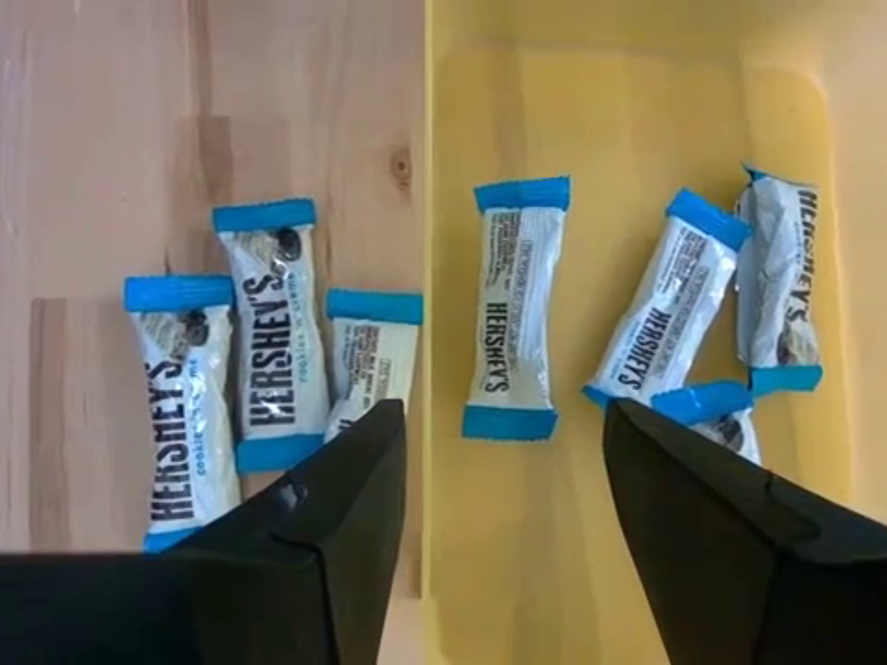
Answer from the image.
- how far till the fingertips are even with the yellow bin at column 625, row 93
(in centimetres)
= 16.1
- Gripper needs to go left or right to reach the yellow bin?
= right
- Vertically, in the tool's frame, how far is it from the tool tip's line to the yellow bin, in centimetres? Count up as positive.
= +6.0
